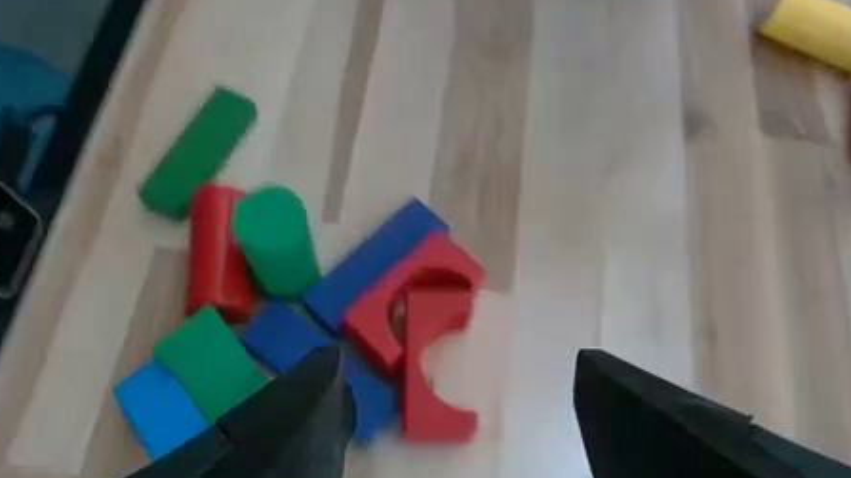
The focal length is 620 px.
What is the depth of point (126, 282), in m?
0.299
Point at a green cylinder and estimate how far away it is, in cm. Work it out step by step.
Location: (273, 235)
Endpoints: (242, 250), (311, 234)
Apparent size = sqrt((311 - 242)^2 + (250 - 234)^2) = 71 px
Physical size: about 2.7 cm
Depth = focal length * physical size / apparent size = 620 * 2.7 / 71 = 23.6 cm
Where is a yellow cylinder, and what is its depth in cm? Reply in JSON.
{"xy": [823, 27], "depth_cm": 34.4}
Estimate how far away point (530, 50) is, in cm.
36.2
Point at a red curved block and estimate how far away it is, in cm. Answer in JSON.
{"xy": [438, 265], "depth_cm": 27.4}
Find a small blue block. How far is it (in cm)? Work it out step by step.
Location: (412, 223)
Endpoints: (317, 317), (431, 210)
Apparent size = sqrt((431 - 317)^2 + (317 - 210)^2) = 156 px
Physical size: about 7.5 cm
Depth = focal length * physical size / apparent size = 620 * 7.5 / 156 = 29.8 cm
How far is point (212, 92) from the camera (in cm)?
32.7
